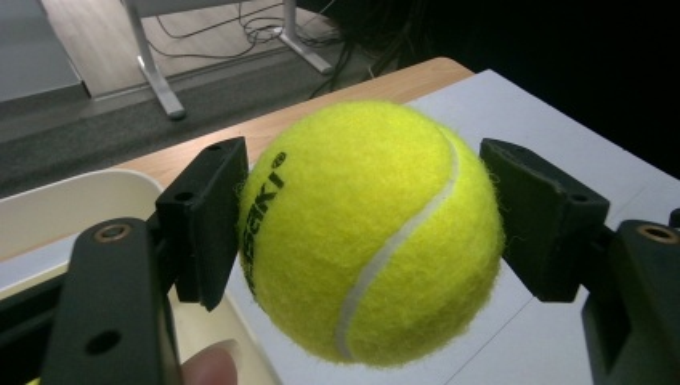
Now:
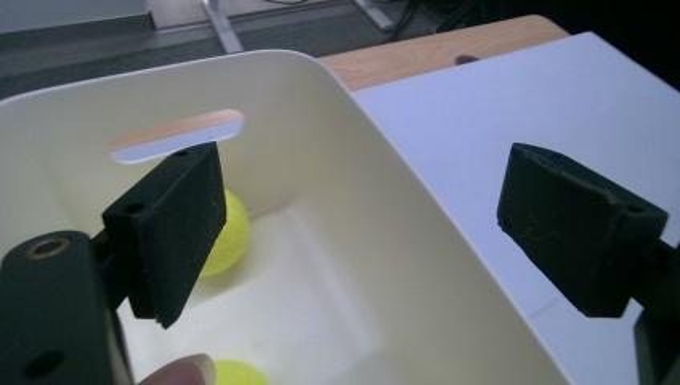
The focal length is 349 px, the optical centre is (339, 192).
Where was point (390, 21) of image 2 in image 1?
[328, 64]
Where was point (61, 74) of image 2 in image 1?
out of view
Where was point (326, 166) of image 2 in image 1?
hidden
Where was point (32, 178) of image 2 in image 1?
out of view
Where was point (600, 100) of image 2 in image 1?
[502, 136]
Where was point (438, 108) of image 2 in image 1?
hidden
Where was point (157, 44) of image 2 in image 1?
[93, 112]
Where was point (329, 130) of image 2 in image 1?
hidden
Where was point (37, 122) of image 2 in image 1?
out of view
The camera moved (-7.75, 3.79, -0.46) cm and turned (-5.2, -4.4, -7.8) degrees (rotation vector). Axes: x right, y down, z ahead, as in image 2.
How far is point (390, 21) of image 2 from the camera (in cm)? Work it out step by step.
Same point in image 1: (328, 64)
Lens distortion: small
With the camera's turn undone = (328, 64) rotated by (5.2, 4.4, 7.8) degrees = (375, 28)
Shift in x = 375 - 390 = -15 px
Pixels from centre = 375 - 339 = 36 px
Depth = (focal length · move right - pixels from centre · move ahead) / shift = (349 · (-7.75) - 36 · (-0.46)) / (-15) = (-2704.75 - (-16.56)) / (-15) = -2688.19 / (-15) = 179.2 cm
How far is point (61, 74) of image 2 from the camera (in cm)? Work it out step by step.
Same point in image 1: out of view, so can't triangulate
Depth ≈ 132.3 cm
